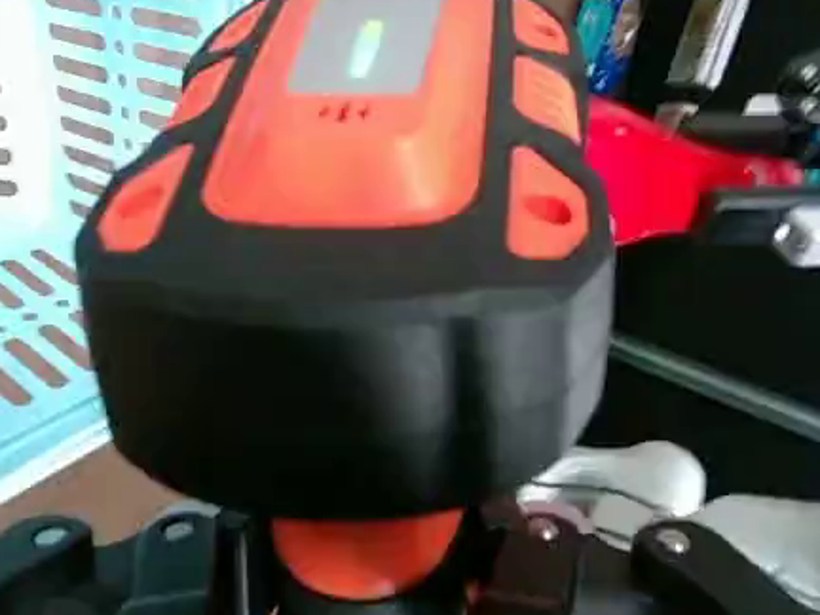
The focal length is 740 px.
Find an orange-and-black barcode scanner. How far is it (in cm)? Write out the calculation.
Location: (346, 270)
Edges: (82, 282), (603, 201)
Size in pixels = sqrt((603 - 82)^2 + (282 - 201)^2) = 527 px
Actual size ≈ 5.6 cm
Distance from the camera = focal length * actual size / size in pixels = 740 * 5.6 / 527 = 7.9 cm
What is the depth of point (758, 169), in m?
0.300
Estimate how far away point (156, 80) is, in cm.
40.4
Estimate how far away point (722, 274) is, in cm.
136.7
